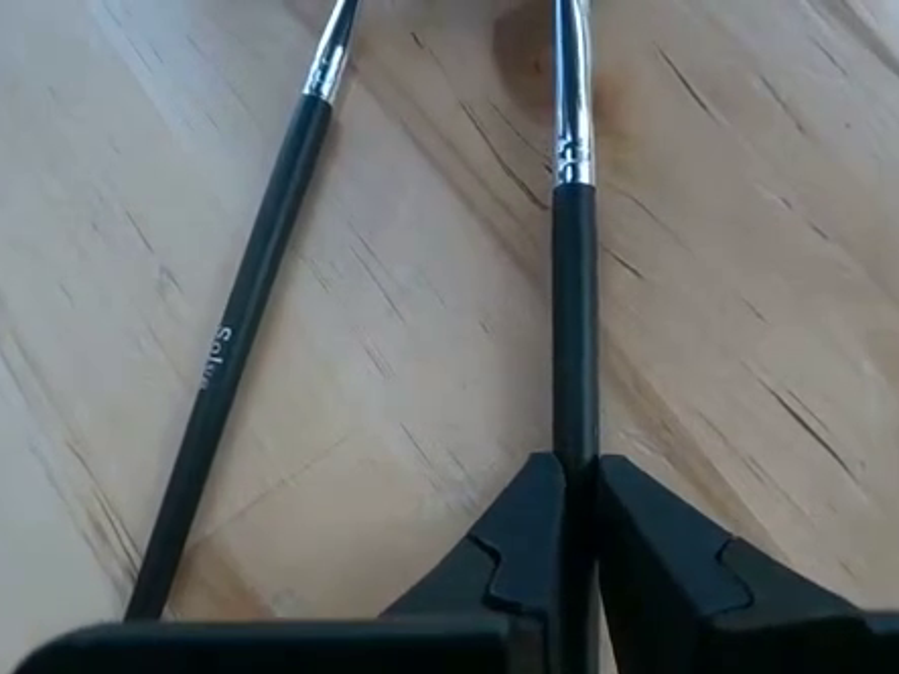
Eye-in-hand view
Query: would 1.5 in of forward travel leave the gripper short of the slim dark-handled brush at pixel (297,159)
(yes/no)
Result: No
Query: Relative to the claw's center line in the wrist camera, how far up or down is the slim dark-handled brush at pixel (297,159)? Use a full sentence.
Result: The tool-frame vertical offset from the gripper line to the slim dark-handled brush at pixel (297,159) comes out to 1.9 in up.
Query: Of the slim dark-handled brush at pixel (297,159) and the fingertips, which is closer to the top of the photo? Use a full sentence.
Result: The slim dark-handled brush at pixel (297,159) is closer to the top edge than the fingertips.
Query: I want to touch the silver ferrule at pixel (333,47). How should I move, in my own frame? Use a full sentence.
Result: Using the gripper's own axes, the move from the fingertips to the silver ferrule at pixel (333,47) is 1.7 in to the left, 2.7 in up and 1.3 in forward.
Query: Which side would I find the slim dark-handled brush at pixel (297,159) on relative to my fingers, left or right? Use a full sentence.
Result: Relative to the gripper, the slim dark-handled brush at pixel (297,159) is on the left.
